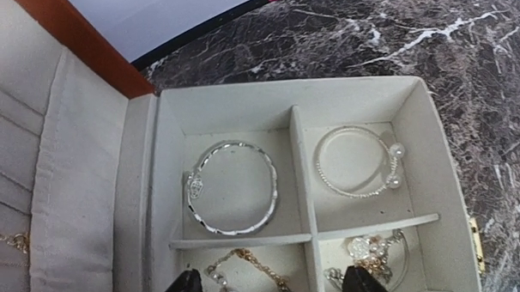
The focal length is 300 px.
Where would the pearl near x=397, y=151 land, bottom or top, once the image is given a quarter-turn counterclockwise?
top
In a left-right flipped copy of this image, is the pearl to the right or left of the gripper?
left
